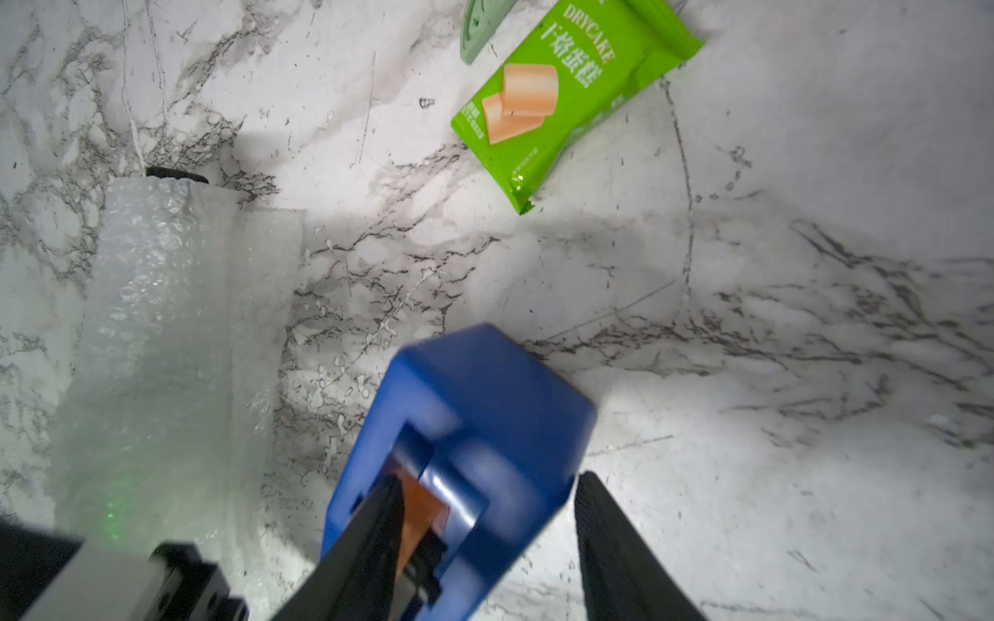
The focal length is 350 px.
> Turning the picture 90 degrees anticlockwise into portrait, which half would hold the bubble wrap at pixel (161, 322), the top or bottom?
bottom
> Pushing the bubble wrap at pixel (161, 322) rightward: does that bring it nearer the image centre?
yes
